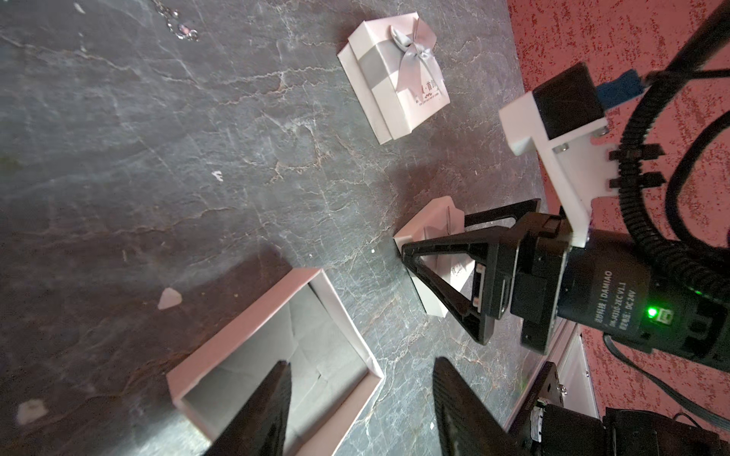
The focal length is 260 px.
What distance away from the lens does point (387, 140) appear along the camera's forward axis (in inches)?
8.32

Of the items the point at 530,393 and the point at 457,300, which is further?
the point at 530,393

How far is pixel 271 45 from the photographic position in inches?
6.45

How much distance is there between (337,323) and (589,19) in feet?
2.116

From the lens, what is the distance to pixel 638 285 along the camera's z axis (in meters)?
0.133

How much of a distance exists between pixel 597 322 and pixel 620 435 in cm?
22.0

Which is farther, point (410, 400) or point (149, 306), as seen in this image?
point (410, 400)

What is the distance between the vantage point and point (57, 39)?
0.103 metres

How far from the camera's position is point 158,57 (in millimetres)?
124

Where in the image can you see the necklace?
[184, 32]

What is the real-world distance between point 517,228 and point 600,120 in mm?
65

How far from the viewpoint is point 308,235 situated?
165 millimetres

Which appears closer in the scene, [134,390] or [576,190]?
[134,390]

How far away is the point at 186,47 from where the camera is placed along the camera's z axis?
13.3cm

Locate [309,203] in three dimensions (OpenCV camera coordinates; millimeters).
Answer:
(-34, -14, 168)

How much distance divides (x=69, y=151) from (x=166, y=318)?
0.073m

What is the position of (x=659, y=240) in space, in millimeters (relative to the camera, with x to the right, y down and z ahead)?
(154, 7, 133)

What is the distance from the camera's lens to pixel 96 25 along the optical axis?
11.1 centimetres
